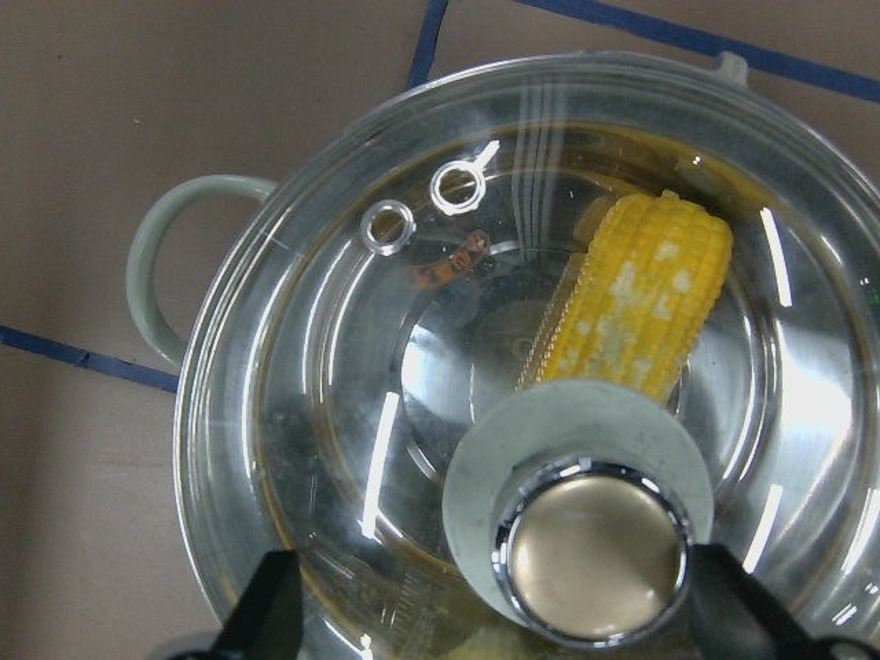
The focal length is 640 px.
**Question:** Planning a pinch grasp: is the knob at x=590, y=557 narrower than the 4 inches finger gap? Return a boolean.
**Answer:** true

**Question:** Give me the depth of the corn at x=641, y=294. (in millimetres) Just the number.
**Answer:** 228

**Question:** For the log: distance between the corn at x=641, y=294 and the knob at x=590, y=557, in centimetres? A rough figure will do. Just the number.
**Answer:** 11

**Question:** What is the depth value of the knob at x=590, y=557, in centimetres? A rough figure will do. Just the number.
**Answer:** 14

